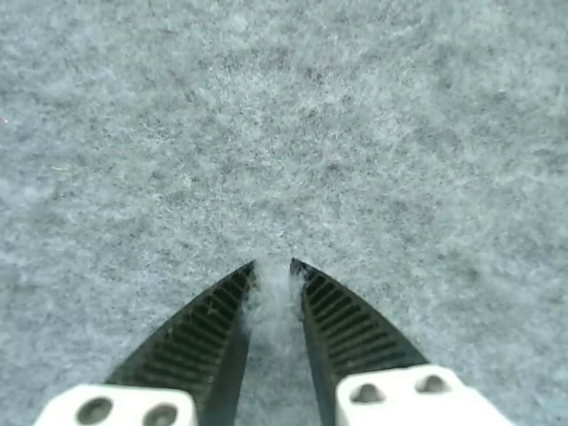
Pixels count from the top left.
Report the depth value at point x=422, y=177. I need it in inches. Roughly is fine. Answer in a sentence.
From the lens, point x=422, y=177 is about 5 in away.
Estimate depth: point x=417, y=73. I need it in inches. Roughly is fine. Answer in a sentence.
In this image, the depth of point x=417, y=73 is roughly 5 in.
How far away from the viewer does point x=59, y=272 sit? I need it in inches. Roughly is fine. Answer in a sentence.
Looking through the camera, point x=59, y=272 is about 5 in away.
